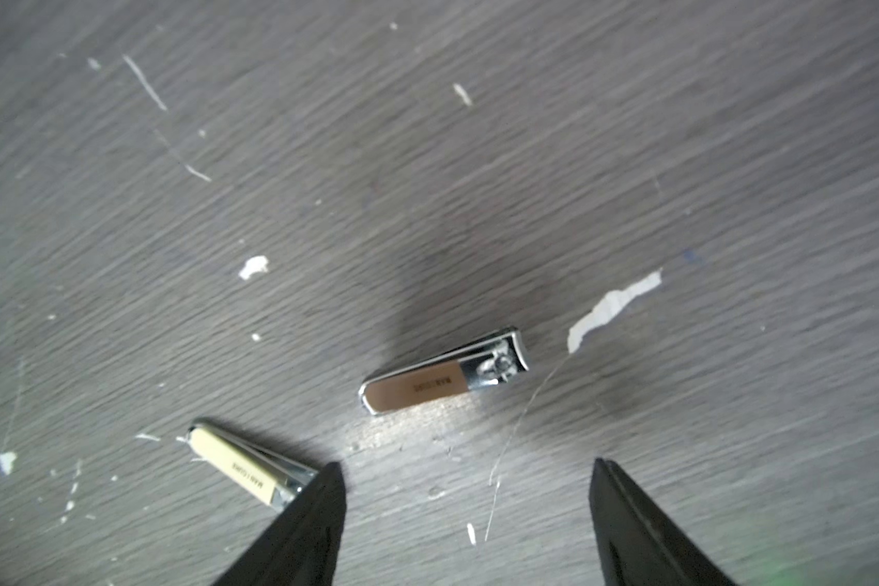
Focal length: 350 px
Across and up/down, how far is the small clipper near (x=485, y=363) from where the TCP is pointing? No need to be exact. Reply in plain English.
Translate 0 centimeters to the right and 2 centimeters up.

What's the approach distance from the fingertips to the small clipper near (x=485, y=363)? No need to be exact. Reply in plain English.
Still 2 centimeters.

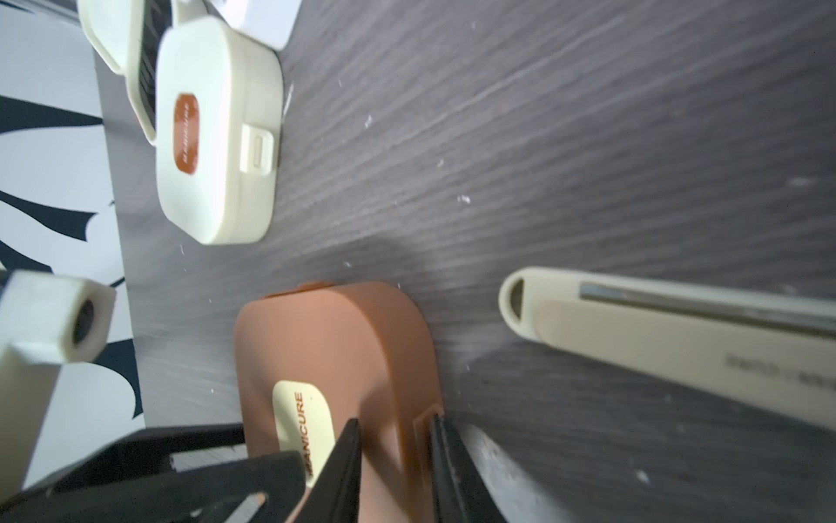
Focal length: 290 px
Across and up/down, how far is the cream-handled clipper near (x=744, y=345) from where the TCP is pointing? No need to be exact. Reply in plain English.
Translate 6 centimeters to the right and 5 centimeters up.

